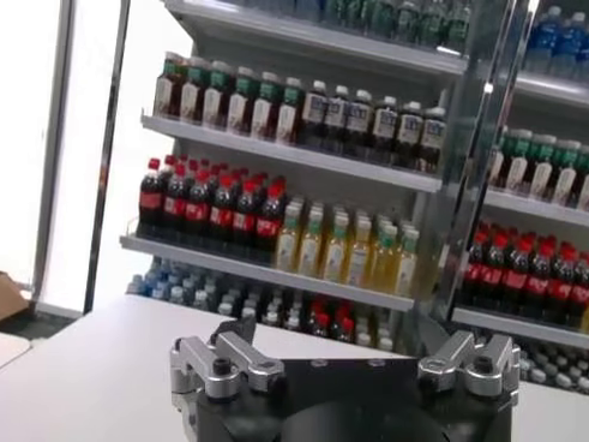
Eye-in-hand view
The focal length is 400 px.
Between pixel (80, 112) and pixel (367, 59), the one that comes first in depth is pixel (367, 59).
The distance between the camera and pixel (126, 233) comes out to 4.0ft.
Comparing pixel (62, 36) and pixel (320, 287), the more distant object is pixel (62, 36).
Pixel (324, 224) is at a depth of 4.1ft.
Pixel (30, 96) appears at a camera distance of 6.1ft.
